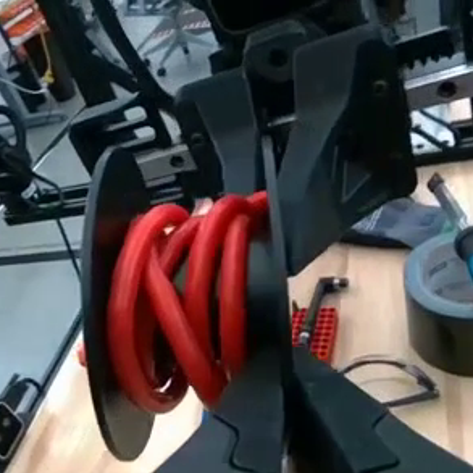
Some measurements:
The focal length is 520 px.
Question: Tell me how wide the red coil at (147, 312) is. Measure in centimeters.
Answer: 3.0 cm

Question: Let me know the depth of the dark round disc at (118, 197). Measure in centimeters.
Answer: 13.0 cm

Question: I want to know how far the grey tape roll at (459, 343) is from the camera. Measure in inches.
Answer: 16.1 in

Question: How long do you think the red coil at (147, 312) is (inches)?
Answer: 1.8 in

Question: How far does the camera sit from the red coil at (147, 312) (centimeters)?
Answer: 11.8 cm

